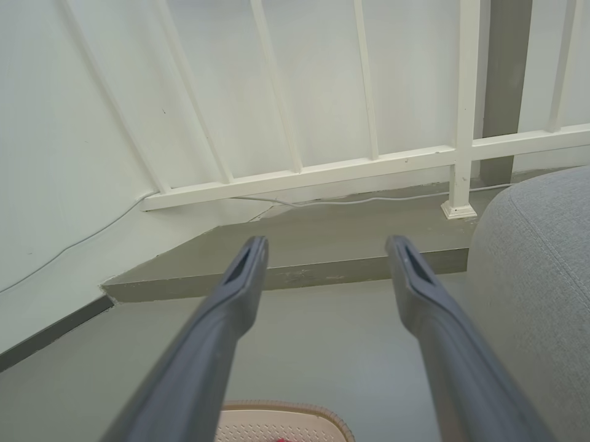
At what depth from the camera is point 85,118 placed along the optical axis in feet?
2.42

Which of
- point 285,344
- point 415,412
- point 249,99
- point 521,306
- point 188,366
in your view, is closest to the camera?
point 188,366

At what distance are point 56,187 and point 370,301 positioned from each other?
2.611 ft

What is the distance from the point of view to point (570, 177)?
0.33 m

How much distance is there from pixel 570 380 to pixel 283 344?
19.98 inches

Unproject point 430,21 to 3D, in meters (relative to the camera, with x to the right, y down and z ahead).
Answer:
(0.348, -0.516, 0.737)

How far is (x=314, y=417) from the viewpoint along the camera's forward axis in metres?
0.38

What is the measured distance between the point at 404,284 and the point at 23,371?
1.06 m

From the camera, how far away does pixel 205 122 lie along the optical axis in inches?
28.37

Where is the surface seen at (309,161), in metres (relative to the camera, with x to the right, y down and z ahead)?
(0.049, -0.195, 0.992)

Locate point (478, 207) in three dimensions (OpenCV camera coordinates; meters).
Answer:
(0.472, -0.035, 0.739)

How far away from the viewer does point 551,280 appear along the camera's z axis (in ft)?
0.86

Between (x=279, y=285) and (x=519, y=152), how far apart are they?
0.64m

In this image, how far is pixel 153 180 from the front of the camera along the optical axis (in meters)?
0.85

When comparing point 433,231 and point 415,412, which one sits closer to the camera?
point 415,412

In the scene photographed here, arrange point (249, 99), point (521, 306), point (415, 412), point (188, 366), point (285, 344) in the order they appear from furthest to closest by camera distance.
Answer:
point (249, 99), point (285, 344), point (415, 412), point (521, 306), point (188, 366)

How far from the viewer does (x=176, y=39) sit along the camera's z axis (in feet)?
2.09

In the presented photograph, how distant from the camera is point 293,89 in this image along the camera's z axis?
2.898 ft

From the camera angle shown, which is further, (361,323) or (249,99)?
(249,99)

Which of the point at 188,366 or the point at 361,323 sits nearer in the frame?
the point at 188,366

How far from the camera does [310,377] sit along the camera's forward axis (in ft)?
1.85

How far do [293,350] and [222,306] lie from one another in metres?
0.60

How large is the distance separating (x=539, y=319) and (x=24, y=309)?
1071mm
